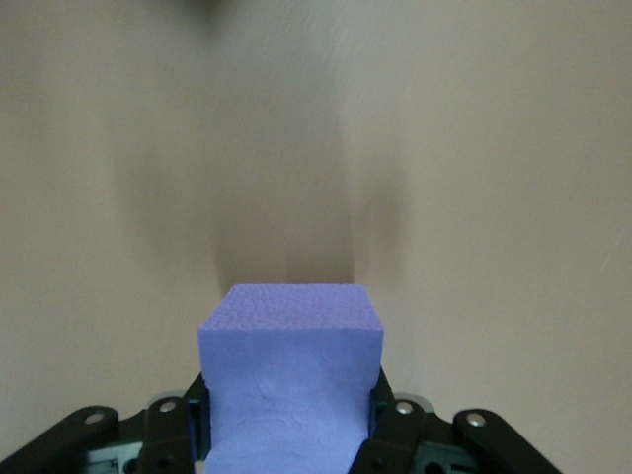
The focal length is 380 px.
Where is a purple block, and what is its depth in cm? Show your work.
Pixel: (290, 353)
Endpoints: (204, 379), (376, 379)
Span in pixels = 376 - 204 = 172 px
Physical span ≈ 5.6 cm
Distance = focal length × physical span / span in pixels = 380 × 5.6 / 172 = 12.4 cm
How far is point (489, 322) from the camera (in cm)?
19.9
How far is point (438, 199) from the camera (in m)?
0.191
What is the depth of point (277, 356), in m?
0.123
